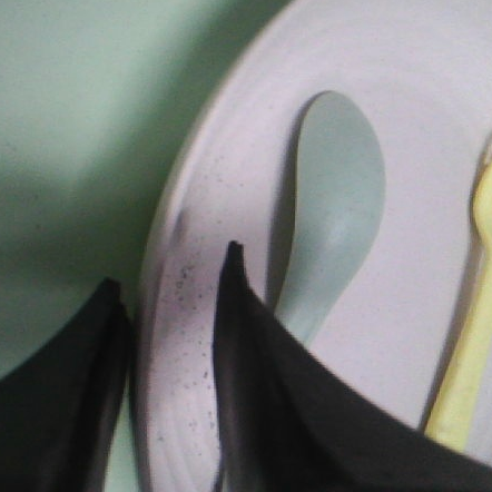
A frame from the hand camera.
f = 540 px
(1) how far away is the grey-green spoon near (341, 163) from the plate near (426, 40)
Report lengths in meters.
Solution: Close to 0.061 m.
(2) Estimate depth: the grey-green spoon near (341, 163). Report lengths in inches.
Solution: 6.4 in from the camera.
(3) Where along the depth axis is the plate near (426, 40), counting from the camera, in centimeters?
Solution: It's roughly 18.7 cm from the lens.
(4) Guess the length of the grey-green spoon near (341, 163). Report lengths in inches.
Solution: 2.8 in end to end.
